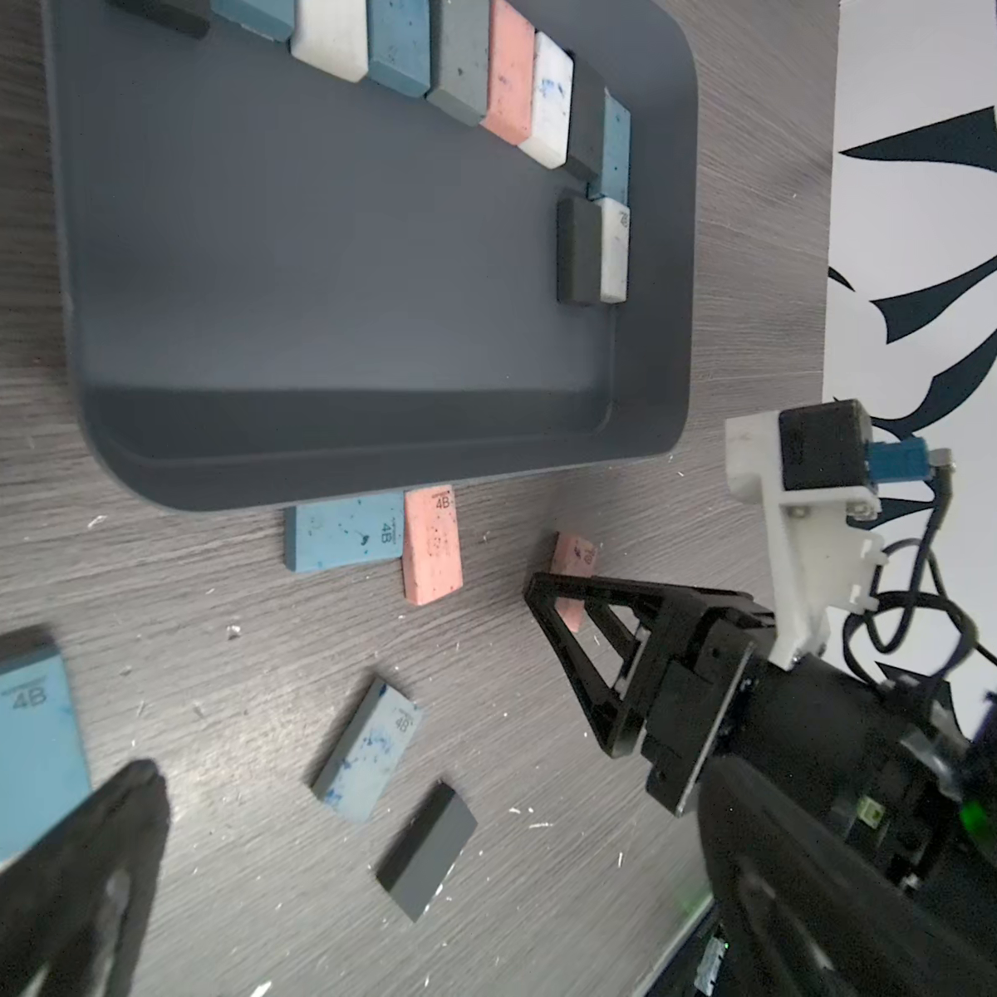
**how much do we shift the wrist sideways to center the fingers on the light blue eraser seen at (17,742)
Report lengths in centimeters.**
Around 10.2 centimeters left.

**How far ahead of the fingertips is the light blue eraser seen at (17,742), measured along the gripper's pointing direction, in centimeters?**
Around 3.5 centimeters to go.

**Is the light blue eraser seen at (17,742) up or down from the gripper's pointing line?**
The gripper should go down.

